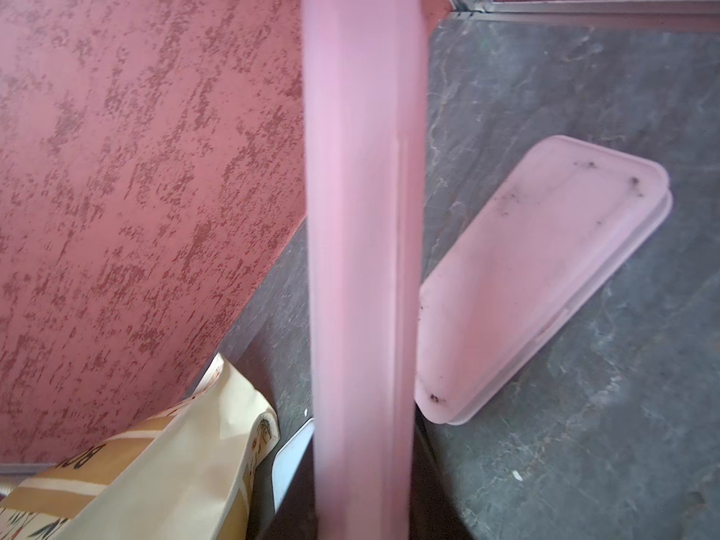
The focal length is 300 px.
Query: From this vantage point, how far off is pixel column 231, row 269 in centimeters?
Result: 56.7 centimeters
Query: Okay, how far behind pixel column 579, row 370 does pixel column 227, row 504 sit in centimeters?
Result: 10.2 centimeters
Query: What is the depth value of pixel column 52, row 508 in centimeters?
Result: 26.4 centimeters
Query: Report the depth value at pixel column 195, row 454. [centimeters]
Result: 33.5 centimeters
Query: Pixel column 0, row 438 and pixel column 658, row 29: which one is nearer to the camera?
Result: Pixel column 658, row 29
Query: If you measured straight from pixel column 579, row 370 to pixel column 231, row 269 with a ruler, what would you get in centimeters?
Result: 53.8 centimeters
